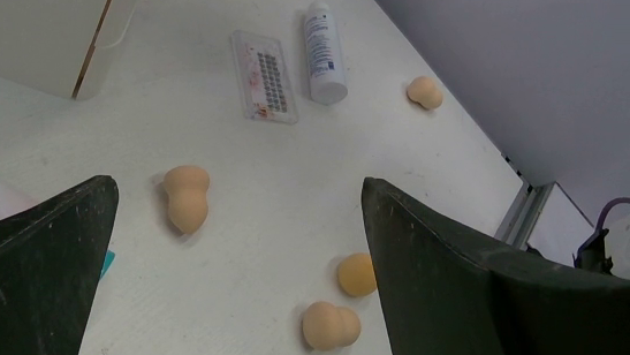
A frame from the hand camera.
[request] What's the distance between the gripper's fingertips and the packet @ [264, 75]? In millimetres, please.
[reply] approximately 395 mm
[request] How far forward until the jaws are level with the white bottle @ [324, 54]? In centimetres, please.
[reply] approximately 34.5 cm
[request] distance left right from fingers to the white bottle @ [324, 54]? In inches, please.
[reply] right 3.5 in
